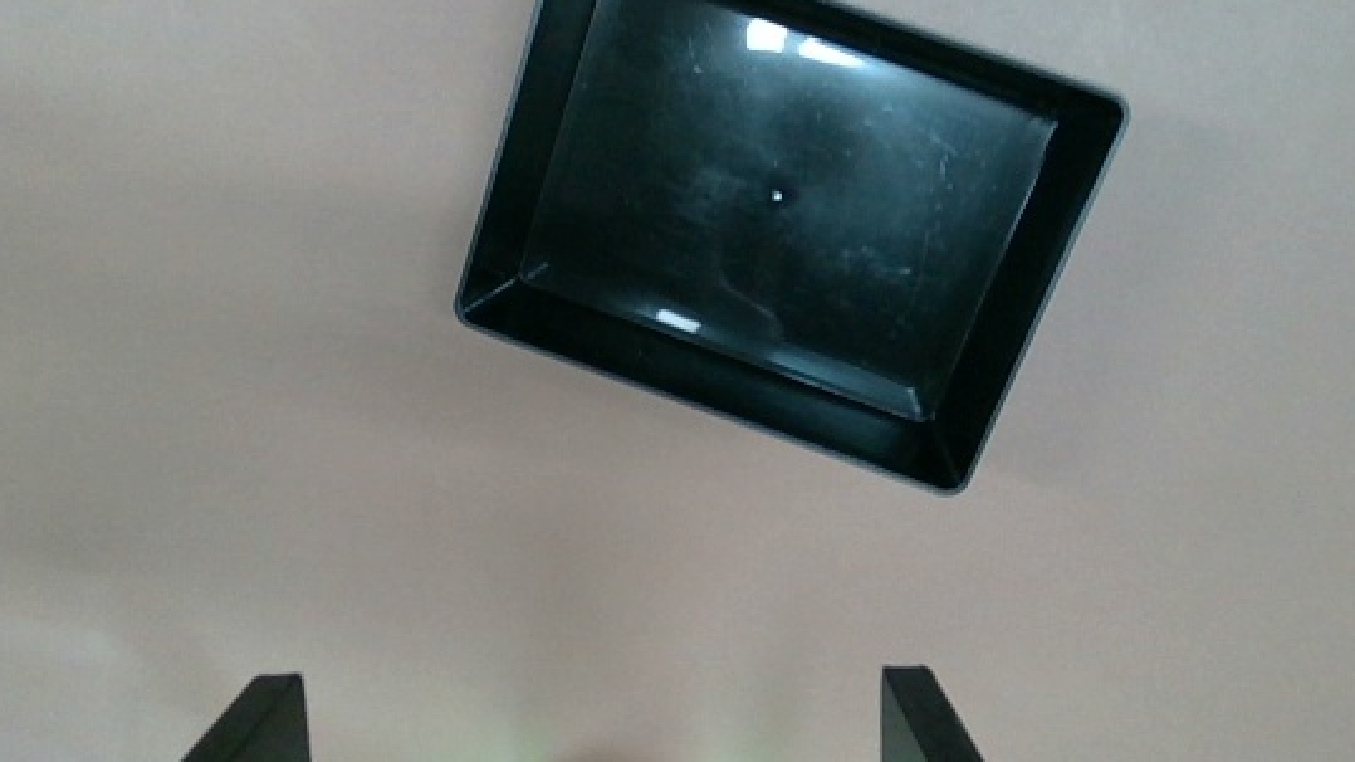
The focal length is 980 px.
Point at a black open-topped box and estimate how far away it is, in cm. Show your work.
Position in the image: (785, 209)
Edges: (713, 409), (847, 9)
Span in pixels = √((847 − 713)² + (409 − 9)²) = 422 px
Real span ≈ 25.5 cm
Distance from the camera = focal length × real span / span in pixels = 980 × 25.5 / 422 = 59.2 cm
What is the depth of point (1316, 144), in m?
0.582
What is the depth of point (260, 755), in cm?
13.2
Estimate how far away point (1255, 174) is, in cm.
59.2
